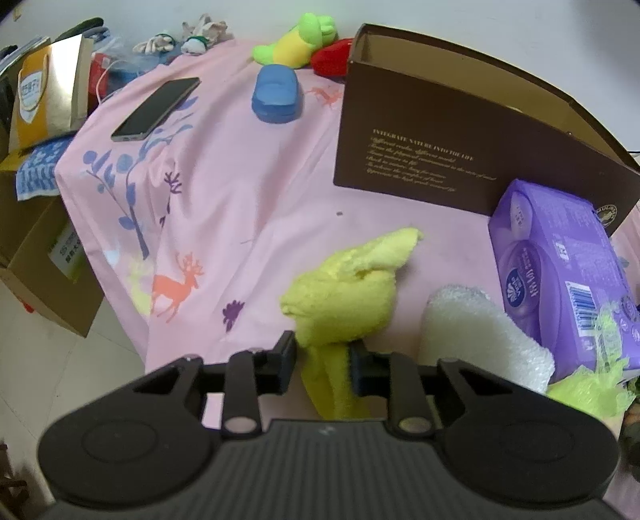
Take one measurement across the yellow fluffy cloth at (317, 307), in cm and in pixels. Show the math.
Actual size ≈ 5.2 cm
Edges: (281, 297), (383, 327)
Apparent size = √((383 − 281)² + (327 − 297)²) = 106 px
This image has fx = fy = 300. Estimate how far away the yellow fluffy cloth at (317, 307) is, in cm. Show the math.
Depth = focal length × actual size ÷ apparent size = 300 × 5.2 ÷ 106 = 14.7 cm
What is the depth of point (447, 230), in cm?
23.1
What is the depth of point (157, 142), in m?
0.30
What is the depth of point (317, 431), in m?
0.06
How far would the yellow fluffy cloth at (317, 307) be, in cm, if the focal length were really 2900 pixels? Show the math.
Depth = focal length × actual size ÷ apparent size = 2900 × 5.2 ÷ 106 = 142.3 cm
